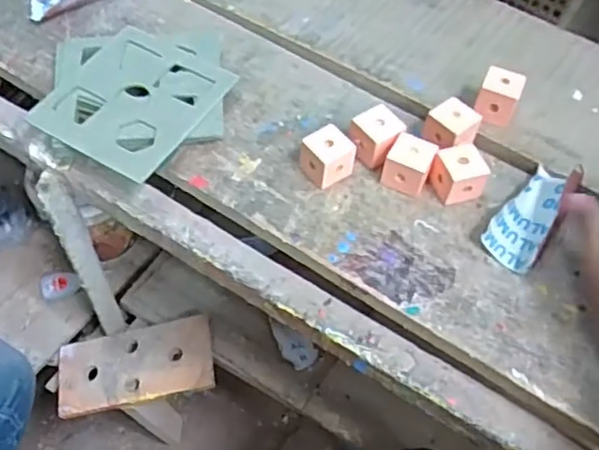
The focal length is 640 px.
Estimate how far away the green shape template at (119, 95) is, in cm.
53.1
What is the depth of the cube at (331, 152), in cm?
49.9
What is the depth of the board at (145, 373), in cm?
76.1
